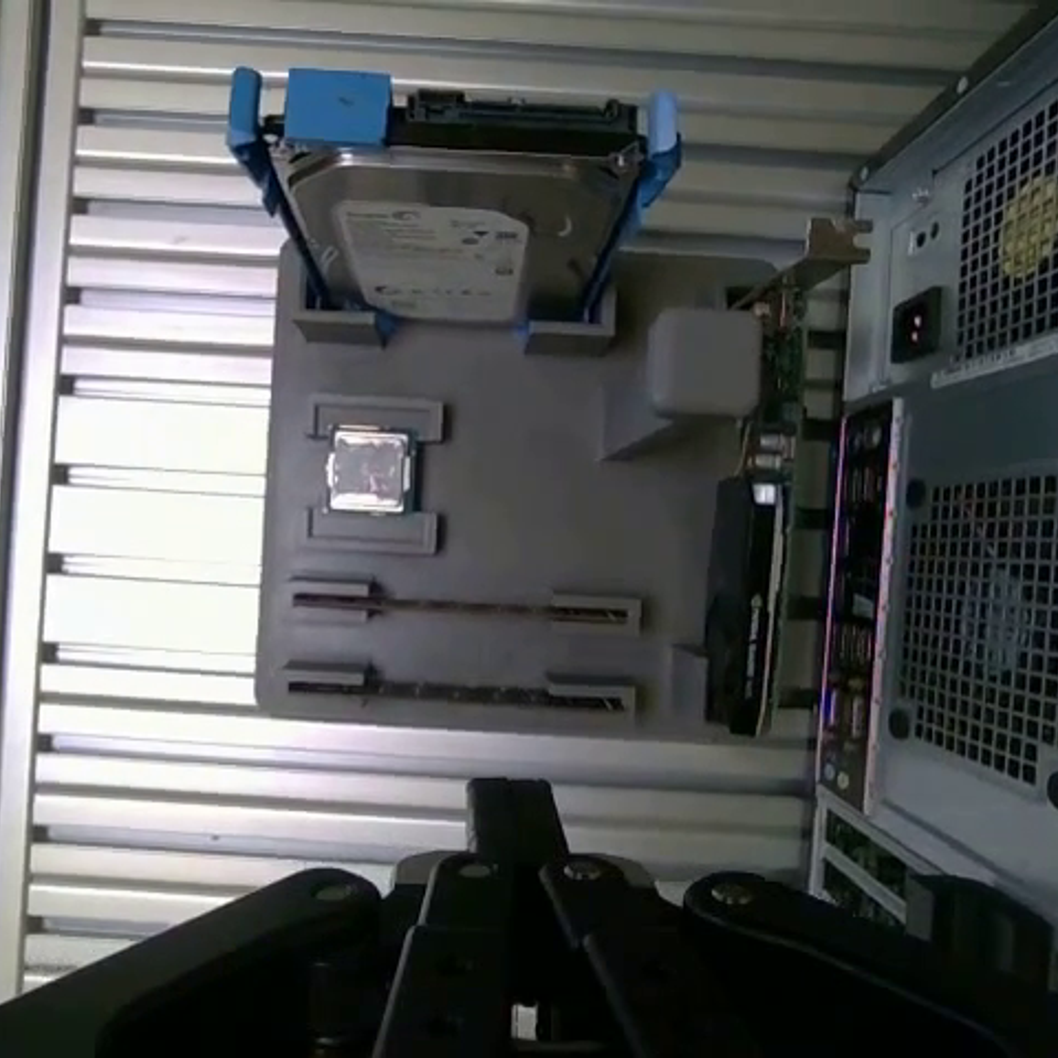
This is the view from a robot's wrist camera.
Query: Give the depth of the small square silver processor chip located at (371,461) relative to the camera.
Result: 36.1 centimeters.
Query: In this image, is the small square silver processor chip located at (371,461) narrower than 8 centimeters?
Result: Yes.
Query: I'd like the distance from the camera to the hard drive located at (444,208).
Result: 25.5 centimeters.
